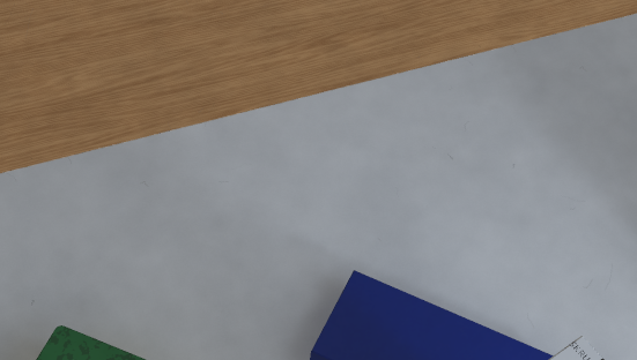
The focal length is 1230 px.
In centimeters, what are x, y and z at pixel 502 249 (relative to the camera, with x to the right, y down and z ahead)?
(11.5, 4.4, 76.6)

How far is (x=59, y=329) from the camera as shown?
681 millimetres

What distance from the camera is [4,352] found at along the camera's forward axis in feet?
2.322

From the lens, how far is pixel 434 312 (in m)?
0.710

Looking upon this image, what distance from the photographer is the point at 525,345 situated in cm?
70.1

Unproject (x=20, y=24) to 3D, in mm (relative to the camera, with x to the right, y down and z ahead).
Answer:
(-491, -257, 2038)

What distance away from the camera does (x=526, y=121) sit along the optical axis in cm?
82.5

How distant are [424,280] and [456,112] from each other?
0.135 m

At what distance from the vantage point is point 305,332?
2.381 ft

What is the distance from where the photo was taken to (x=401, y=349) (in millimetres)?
695

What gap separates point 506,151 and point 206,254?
8.34 inches

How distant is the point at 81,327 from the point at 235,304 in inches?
3.53

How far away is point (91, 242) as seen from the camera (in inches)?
29.60
